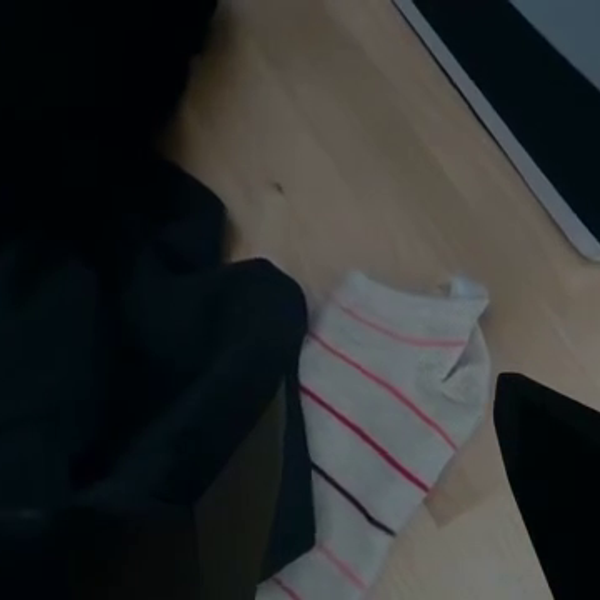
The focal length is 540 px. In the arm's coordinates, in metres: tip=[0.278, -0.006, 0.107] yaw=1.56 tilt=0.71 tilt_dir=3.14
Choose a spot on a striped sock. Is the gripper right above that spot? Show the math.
Striped sock: at (384, 395)
Going straight down, the gripper lands at: (370, 445)
Offset right in the image ≈ 0.006 m
Offset up in the image ≈ 0.019 m
Image right, in the arm's axes = (cos(yaw), sin(yaw)) = (cos(1.56), sin(1.56)) = (0.011, 1.000)
Image up, in the arm's axes = (-sin(yaw), cos(yaw)) = (-1.000, 0.011)
Move = offset right × image right + offset up × image up = 0.006 × (0.011, 1.000) + 0.019 × (-1.000, 0.011) = (-0.019, 0.006) m
Target = tip + move = (0.278, -0.006) + (-0.019, 0.006) = (0.259, 0.000) m
Length of the move = √((-0.019)² + 0.006²) = 0.01992 m
Lined up (within 0.02 m)? 0.01992 < 0.02, so yes
